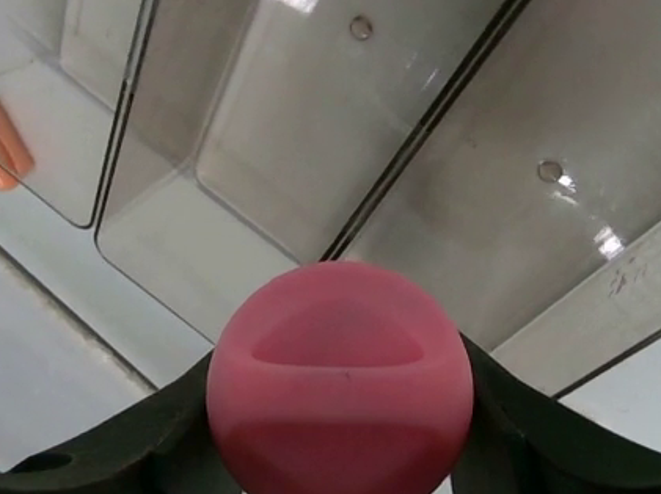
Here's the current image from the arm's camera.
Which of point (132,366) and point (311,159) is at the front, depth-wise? point (311,159)
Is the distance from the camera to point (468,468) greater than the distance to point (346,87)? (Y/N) N
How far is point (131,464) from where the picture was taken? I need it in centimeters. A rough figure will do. 7
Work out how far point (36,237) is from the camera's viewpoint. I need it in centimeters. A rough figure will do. 38
